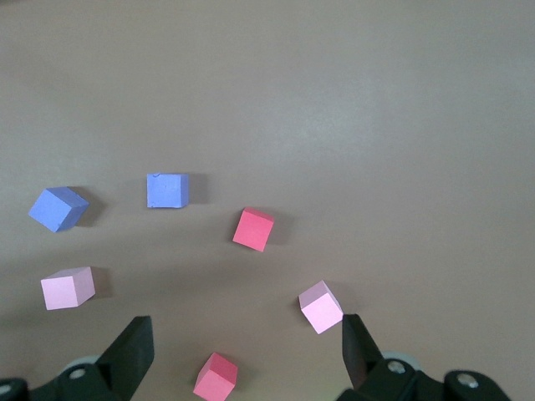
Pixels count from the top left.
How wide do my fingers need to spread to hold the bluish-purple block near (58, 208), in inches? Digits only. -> 3.1
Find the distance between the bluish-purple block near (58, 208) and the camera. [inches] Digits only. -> 22.8
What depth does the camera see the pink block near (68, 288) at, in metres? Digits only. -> 0.593
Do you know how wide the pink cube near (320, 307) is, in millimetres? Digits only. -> 63
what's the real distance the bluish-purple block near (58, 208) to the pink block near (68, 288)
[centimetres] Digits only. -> 15.0
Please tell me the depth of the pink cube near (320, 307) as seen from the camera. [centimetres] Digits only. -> 58.9
